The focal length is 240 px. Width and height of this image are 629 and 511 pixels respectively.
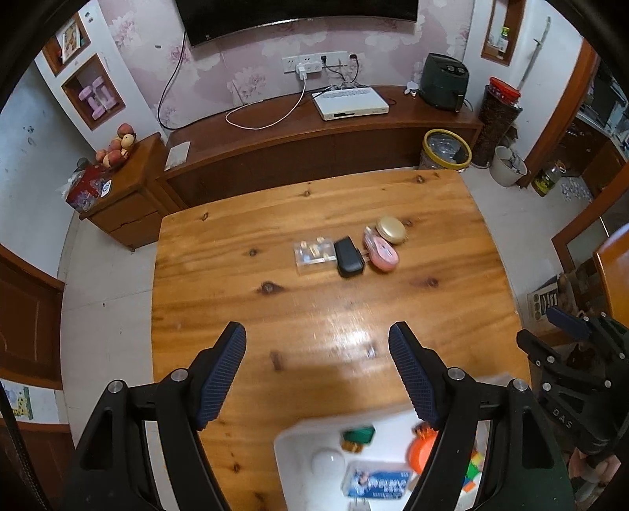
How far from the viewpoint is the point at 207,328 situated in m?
0.344

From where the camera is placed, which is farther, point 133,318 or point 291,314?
point 133,318

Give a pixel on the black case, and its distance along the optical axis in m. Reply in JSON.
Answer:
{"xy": [348, 258], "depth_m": 0.349}

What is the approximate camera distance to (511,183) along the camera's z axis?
113.1cm

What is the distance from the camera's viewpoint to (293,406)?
294mm

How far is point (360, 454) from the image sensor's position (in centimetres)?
25.6

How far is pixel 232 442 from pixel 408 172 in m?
0.570

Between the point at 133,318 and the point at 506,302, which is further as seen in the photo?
the point at 133,318

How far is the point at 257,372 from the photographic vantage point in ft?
1.033

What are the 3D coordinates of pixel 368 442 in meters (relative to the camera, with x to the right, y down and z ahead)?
(0.067, 0.226, 0.237)

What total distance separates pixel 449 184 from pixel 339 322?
0.354m

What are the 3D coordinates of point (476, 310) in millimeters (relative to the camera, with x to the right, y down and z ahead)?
(261, 77, 324)

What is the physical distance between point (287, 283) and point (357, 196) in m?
0.198

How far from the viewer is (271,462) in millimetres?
258

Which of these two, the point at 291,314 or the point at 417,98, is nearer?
the point at 291,314

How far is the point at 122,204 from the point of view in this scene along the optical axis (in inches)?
32.95

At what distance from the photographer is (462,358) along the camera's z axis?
0.299 meters

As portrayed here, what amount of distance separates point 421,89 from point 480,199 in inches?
28.36

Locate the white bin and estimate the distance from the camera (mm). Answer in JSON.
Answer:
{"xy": [298, 440], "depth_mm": 270}
